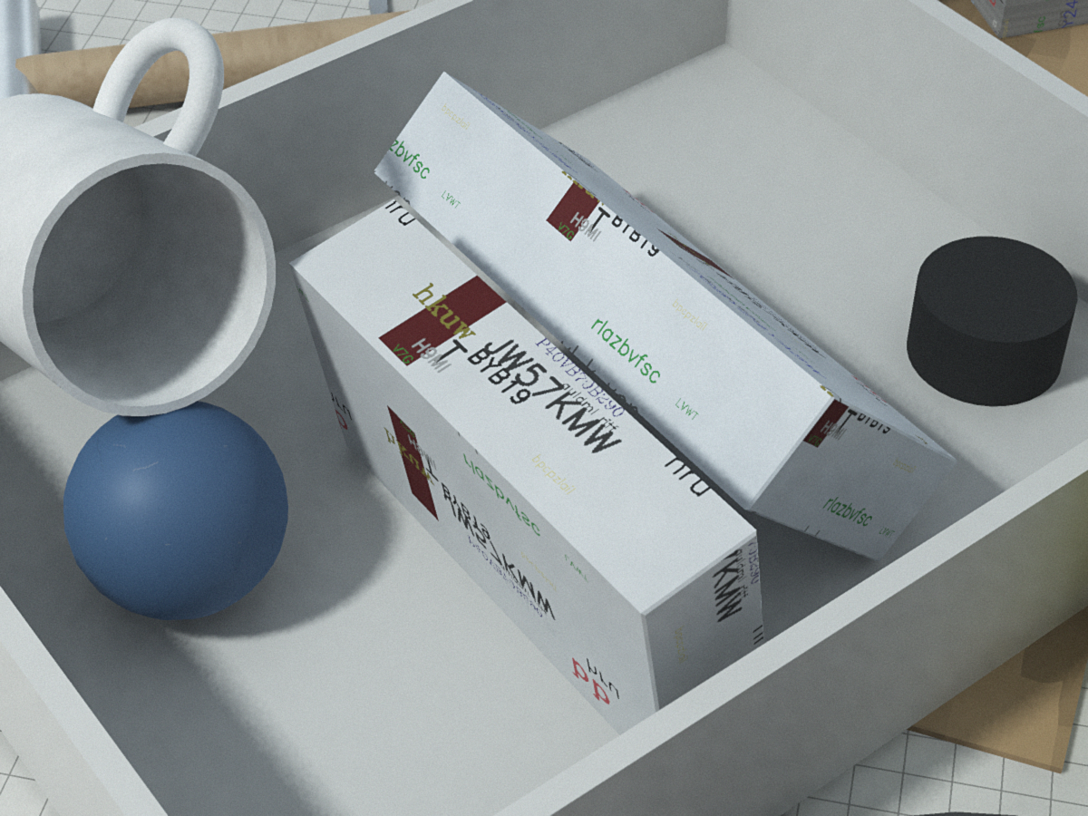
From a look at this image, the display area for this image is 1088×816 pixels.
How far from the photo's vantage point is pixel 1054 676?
61.6 centimetres

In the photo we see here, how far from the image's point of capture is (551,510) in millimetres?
542

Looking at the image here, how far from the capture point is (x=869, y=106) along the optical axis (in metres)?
0.780

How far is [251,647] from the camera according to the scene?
622mm

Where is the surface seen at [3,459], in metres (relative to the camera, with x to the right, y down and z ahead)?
(-0.179, 0.017, 0.678)

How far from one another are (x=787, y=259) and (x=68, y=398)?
0.260m

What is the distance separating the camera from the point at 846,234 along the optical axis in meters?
0.755

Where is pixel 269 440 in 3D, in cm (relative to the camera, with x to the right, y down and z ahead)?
(-9.2, 1.1, 68.3)

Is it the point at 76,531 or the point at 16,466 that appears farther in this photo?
the point at 16,466

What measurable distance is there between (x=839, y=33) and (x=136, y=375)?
0.312 m

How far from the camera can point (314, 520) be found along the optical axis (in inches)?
25.90

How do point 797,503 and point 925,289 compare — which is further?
point 925,289

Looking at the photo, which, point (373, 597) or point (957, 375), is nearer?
point (373, 597)

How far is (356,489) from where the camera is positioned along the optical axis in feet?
2.189

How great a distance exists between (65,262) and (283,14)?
9.28 inches

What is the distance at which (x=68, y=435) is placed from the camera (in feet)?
2.247

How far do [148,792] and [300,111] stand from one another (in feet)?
0.963
